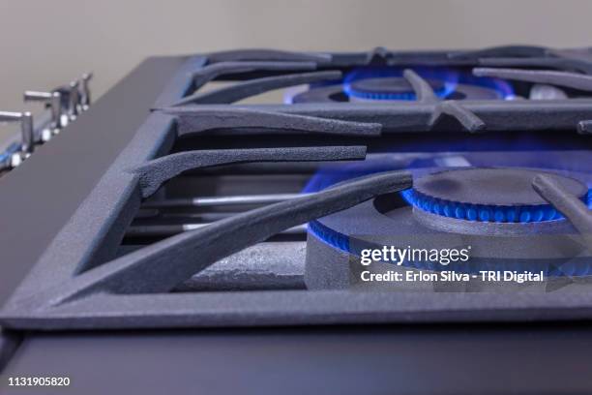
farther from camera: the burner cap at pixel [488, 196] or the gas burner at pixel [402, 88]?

the gas burner

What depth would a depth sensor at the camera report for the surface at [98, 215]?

57.9 cm

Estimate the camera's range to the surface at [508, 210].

60.8 cm

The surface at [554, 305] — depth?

51.3 cm

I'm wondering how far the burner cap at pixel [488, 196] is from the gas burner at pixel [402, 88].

26.2 cm

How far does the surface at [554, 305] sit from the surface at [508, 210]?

10.3 cm

